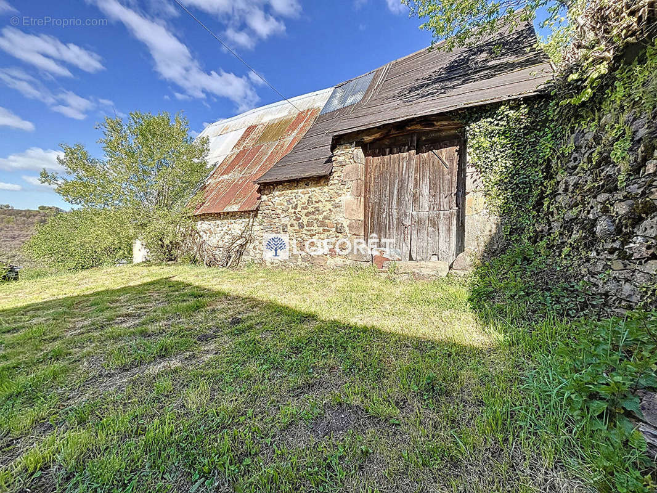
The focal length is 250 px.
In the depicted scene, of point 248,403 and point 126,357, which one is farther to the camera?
point 126,357

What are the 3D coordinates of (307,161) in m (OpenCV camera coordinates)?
(-0.50, -2.05, 6.00)

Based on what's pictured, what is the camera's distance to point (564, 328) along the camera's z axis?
2.07 meters

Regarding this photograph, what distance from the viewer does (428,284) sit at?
13.1 ft

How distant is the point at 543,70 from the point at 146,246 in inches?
400

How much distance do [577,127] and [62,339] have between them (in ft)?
19.2

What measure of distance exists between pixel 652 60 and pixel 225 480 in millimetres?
3763

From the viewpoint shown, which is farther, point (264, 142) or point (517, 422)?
point (264, 142)

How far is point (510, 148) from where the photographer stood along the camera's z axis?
3.51 metres

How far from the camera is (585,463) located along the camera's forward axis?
1.08 metres

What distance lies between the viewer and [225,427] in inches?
56.6

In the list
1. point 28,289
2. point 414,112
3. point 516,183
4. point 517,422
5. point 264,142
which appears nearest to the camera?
point 517,422

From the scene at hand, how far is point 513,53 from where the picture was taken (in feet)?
14.2

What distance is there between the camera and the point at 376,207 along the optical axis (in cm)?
522

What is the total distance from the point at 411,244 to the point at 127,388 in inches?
173

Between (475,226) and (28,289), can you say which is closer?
(475,226)

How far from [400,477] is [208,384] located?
1383 millimetres

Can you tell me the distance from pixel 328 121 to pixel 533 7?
174 inches

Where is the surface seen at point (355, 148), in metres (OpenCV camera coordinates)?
(0.56, -1.99, 5.10)

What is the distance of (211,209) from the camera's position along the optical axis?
7.51 meters

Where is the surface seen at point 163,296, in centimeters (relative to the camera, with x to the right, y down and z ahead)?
(-277, 84, 419)

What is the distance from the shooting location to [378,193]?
5199mm

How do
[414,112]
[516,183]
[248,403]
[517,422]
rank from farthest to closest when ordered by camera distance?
[414,112]
[516,183]
[248,403]
[517,422]
